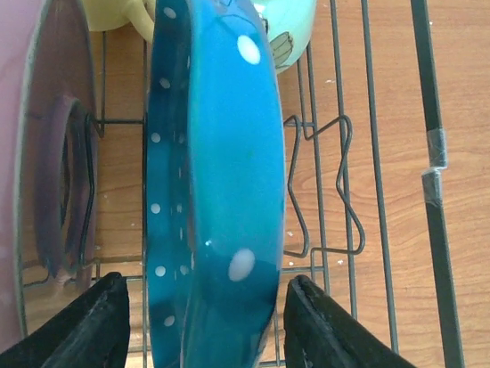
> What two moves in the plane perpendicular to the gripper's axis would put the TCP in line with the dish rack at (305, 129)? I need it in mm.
80 mm to the right, 34 mm down
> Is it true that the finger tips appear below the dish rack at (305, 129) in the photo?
yes
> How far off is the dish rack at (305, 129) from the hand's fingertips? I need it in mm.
224 mm
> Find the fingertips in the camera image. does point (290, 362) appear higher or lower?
lower
